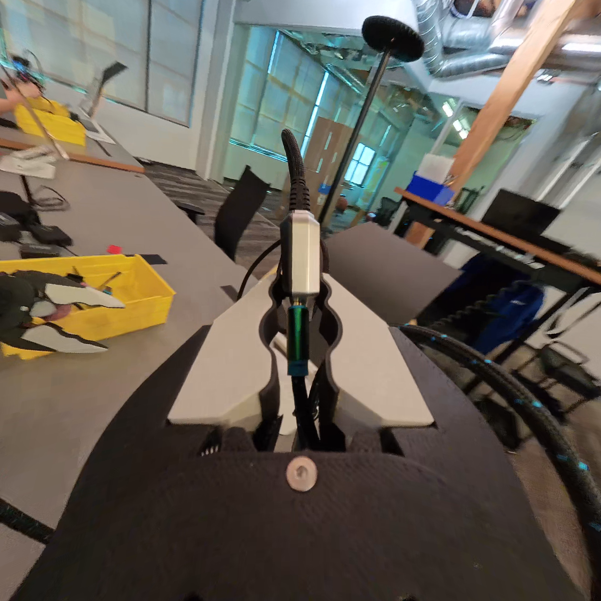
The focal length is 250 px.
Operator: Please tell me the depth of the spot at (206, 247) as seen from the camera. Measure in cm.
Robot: Its depth is about 115.3 cm.
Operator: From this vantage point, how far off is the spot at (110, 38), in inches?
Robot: About 137.8 in.
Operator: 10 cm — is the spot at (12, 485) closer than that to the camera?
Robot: Nope.
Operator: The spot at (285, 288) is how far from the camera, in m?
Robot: It's about 0.118 m away.
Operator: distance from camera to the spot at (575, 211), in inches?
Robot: 123.5 in or so.
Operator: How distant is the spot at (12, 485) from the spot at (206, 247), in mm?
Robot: 948 mm or so.
